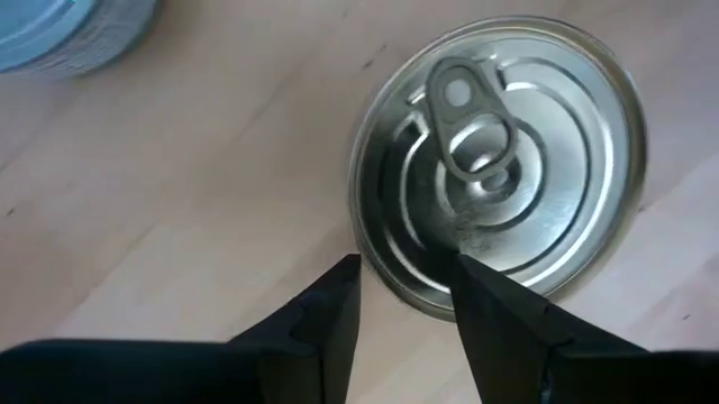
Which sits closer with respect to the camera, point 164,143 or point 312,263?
point 164,143

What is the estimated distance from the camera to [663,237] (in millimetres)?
164

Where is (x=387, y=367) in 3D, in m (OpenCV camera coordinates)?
(0.011, 0.073, 0.164)

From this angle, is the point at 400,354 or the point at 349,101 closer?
the point at 349,101

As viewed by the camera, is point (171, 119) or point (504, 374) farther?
point (171, 119)

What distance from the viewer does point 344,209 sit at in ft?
0.450

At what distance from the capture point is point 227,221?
132mm

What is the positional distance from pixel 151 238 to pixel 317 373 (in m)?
0.095

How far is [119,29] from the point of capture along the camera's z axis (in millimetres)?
99

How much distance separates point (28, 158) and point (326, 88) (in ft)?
0.325

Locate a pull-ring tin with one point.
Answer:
(500, 163)

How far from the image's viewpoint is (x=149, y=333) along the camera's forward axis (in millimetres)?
142

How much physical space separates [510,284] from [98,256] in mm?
137

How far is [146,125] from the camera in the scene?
4.66 inches

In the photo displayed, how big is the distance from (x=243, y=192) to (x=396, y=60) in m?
0.071

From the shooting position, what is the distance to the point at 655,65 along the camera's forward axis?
0.138 meters

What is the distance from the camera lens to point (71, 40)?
8.8cm

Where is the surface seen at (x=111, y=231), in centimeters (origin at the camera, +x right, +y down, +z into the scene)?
(-8.9, 0.9, 12.7)
